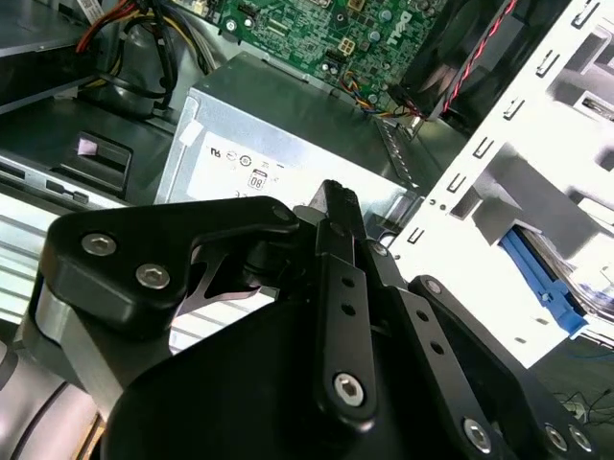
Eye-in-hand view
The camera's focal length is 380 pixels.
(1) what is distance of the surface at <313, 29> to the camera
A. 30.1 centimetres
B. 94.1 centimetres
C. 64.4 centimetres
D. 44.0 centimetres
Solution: A
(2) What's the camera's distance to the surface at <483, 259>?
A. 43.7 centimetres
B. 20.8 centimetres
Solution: A
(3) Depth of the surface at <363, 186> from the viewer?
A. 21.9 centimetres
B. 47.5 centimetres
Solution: A
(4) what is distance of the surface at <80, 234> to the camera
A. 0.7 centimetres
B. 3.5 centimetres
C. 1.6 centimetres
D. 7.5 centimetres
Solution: D
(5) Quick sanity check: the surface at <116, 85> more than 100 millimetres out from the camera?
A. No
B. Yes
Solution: B
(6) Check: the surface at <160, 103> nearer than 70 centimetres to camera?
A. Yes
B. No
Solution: A
